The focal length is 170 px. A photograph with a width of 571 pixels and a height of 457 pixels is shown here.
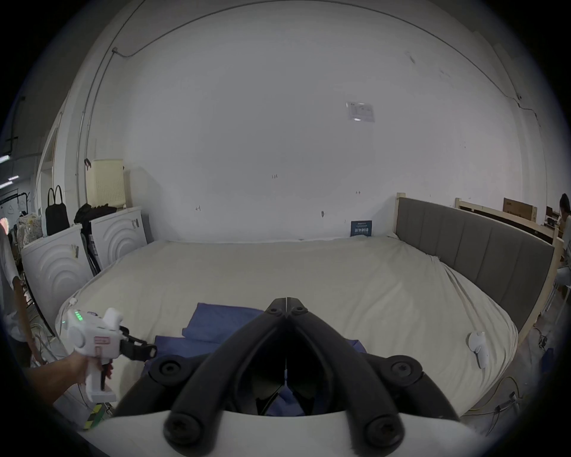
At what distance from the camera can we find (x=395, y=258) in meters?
0.77

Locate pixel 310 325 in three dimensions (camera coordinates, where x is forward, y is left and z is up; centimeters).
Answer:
(7.6, -1.3, -4.9)

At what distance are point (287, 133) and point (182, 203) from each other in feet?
3.35

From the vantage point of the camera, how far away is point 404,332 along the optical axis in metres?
0.35

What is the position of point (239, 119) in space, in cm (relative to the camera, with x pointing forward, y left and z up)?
(106.8, 34.7, 81.8)

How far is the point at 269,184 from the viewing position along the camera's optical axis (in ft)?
3.89

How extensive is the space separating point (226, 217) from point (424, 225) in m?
1.36

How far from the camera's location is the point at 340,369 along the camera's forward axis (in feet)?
0.15

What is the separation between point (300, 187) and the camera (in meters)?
1.18

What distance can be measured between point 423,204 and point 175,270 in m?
1.45

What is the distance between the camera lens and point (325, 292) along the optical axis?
1.930 ft

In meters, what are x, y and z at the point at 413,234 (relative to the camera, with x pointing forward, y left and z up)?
(0.884, -0.818, -0.037)

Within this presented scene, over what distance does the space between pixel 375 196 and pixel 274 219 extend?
0.79 m

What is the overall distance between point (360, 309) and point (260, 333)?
53.2cm

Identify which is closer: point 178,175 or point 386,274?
point 386,274

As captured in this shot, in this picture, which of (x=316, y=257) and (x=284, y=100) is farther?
(x=284, y=100)

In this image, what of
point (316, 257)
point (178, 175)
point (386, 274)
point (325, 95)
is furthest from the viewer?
point (178, 175)

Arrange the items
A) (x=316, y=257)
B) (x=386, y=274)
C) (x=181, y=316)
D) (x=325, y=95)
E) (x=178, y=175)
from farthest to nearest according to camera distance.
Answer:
(x=178, y=175) → (x=325, y=95) → (x=316, y=257) → (x=386, y=274) → (x=181, y=316)

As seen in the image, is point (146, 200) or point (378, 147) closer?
point (378, 147)

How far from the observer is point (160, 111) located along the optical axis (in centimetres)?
103.7

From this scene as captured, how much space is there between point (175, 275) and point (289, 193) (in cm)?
89.6

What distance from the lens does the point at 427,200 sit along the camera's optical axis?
3.703 feet

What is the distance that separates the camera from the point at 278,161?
1141mm
